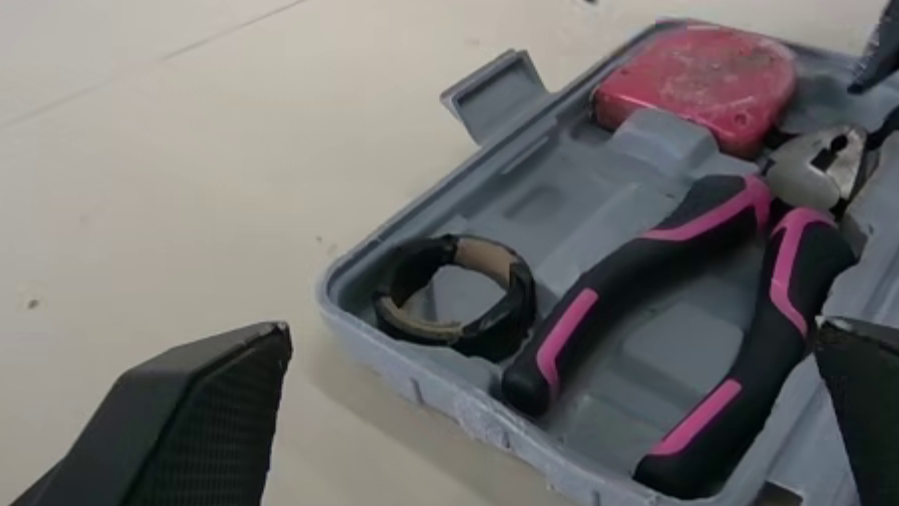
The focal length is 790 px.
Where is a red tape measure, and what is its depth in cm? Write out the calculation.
Pixel: (696, 73)
Endpoints: (618, 66), (786, 103)
Size in pixels = sqrt((786 - 618)^2 + (103 - 66)^2) = 172 px
Real size ≈ 6.0 cm
Depth = focal length * real size / size in pixels = 790 * 6.0 / 172 = 27.6 cm
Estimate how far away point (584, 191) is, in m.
0.247
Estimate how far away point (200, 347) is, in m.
0.086
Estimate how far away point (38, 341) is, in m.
0.217
